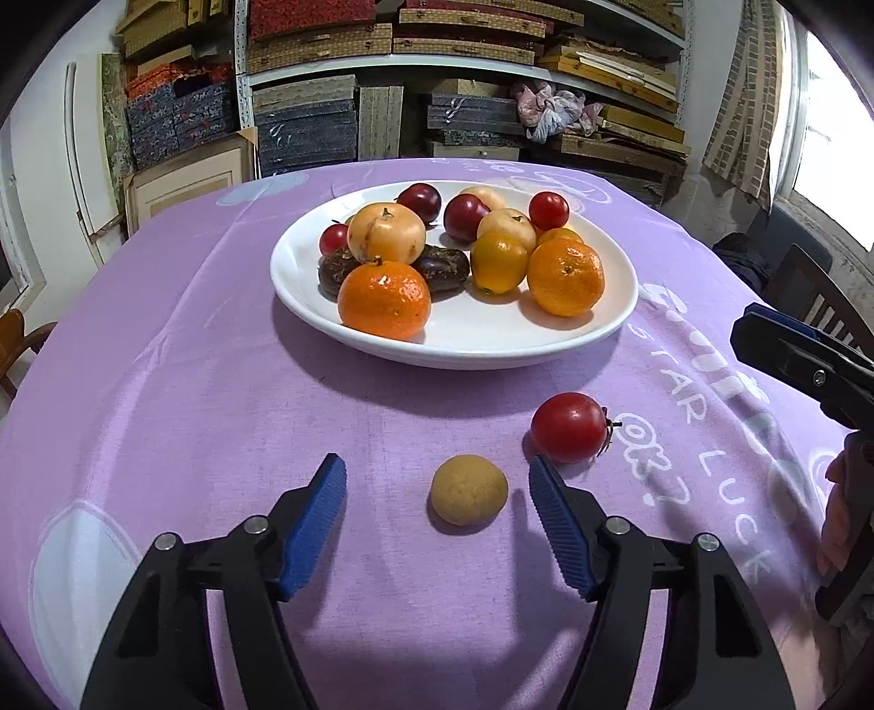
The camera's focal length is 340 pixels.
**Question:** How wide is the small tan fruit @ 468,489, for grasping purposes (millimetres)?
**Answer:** 29

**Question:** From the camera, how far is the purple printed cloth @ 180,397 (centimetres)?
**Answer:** 15.6

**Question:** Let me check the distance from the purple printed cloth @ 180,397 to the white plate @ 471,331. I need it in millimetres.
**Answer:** 179

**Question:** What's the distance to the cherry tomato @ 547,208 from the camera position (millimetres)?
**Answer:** 211

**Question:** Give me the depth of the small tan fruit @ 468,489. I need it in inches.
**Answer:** 4.5

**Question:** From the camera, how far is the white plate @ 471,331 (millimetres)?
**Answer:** 189

